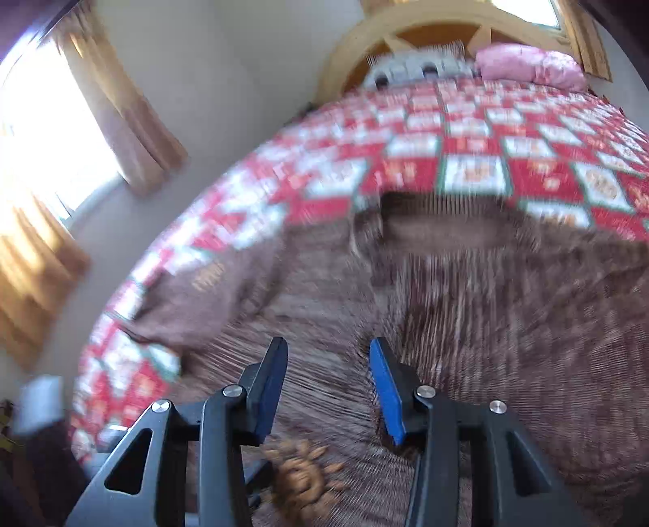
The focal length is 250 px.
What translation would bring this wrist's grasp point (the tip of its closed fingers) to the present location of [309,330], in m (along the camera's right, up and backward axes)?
(-0.014, -0.002, -0.055)

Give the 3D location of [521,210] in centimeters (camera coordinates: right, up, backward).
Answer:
(16.6, 5.9, -15.9)

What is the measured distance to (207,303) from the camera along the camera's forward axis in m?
0.269

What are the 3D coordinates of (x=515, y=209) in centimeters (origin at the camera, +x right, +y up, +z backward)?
(16.2, 6.0, -16.3)

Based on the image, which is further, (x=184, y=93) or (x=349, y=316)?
(x=184, y=93)

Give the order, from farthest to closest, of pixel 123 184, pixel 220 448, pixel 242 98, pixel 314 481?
pixel 242 98, pixel 123 184, pixel 314 481, pixel 220 448

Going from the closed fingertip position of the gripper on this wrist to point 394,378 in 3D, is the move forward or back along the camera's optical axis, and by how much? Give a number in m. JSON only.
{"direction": "back", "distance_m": 0.052}

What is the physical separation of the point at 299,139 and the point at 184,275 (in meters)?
0.551

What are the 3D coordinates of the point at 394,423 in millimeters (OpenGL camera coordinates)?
(20, -43, -64)

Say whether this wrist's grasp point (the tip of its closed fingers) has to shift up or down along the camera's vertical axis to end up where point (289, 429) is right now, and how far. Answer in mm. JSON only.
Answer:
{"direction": "down", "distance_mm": 59}

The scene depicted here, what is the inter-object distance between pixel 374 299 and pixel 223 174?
1.649 m

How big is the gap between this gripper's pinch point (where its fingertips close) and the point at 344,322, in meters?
0.049

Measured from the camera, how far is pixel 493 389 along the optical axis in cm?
10.3

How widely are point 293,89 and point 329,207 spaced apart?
181.2 centimetres

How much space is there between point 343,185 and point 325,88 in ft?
5.251

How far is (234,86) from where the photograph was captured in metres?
1.381

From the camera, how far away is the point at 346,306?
0.185 m

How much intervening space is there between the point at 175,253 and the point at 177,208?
105.0 cm

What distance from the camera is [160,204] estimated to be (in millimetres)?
1153

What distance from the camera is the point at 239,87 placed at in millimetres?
1414

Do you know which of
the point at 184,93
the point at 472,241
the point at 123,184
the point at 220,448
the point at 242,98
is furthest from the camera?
the point at 242,98

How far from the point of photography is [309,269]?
225 millimetres

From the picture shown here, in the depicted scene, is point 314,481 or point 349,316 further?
point 349,316

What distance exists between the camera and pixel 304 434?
0.131 metres

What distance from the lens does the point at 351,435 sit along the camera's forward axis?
0.122 m

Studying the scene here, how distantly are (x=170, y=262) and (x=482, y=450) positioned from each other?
20.87 inches
